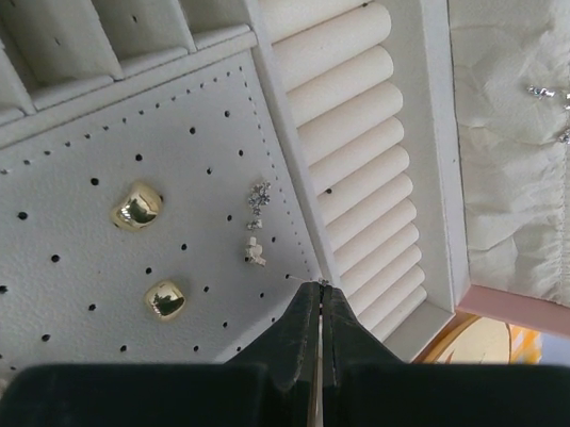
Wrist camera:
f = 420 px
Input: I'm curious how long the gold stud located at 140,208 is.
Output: 1.2 centimetres
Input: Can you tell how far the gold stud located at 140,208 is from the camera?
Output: 10.5 centimetres
